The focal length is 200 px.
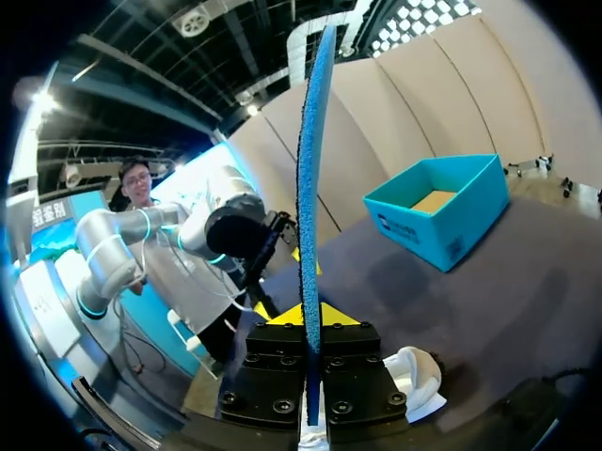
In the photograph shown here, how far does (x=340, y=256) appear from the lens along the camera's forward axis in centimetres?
71.4

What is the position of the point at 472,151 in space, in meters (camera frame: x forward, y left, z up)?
(1.603, -1.826, 0.917)

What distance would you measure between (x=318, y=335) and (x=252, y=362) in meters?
0.032

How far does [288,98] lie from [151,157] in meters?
5.578

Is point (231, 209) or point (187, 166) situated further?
point (187, 166)

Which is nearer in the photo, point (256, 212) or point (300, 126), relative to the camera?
point (256, 212)

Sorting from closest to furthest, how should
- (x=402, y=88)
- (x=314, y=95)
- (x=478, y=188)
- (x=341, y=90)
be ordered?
(x=314, y=95) < (x=478, y=188) < (x=341, y=90) < (x=402, y=88)

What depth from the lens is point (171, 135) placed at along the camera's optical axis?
4.170m

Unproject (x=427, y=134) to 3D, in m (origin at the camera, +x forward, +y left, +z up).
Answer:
(1.751, -1.256, 1.071)

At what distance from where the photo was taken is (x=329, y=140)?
1.657m

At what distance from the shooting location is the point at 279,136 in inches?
67.17

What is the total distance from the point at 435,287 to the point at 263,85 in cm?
622.5

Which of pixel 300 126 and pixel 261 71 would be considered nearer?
pixel 300 126

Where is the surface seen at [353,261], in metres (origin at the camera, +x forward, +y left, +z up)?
(0.631, -0.126, -0.099)

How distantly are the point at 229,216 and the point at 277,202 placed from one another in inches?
68.71

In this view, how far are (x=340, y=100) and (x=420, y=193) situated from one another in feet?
4.351

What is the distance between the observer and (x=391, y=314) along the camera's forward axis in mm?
354

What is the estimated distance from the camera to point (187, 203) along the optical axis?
5.020ft

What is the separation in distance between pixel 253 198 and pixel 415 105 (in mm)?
2186

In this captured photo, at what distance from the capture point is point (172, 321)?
1.574 m

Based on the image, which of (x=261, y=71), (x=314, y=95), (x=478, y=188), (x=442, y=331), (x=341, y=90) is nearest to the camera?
(x=314, y=95)

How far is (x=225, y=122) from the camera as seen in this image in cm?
524.9

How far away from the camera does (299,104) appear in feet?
5.128
